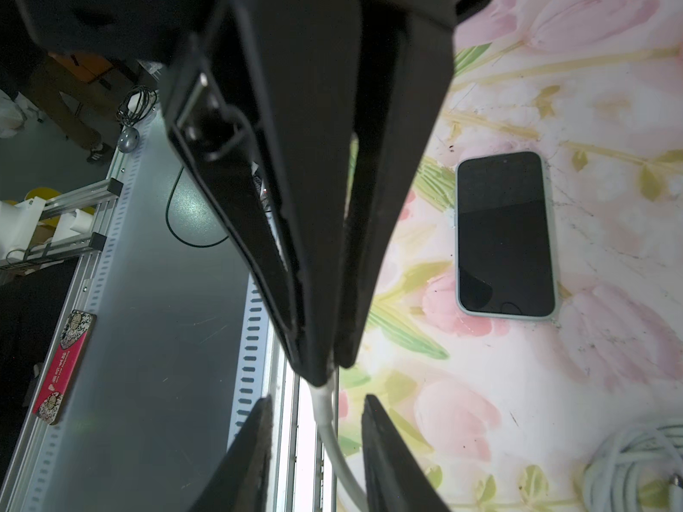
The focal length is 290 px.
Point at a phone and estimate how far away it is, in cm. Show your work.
Location: (507, 285)
Edges: (496, 155), (508, 317)
Apparent span = sqrt((508 - 496)^2 + (317 - 155)^2) = 162 px
Real span ≈ 14.9 cm
Depth = focal length * real span / apparent span = 290 * 14.9 / 162 = 26.7 cm
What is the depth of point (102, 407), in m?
0.440
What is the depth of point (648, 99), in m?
0.256
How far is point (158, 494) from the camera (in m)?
0.348
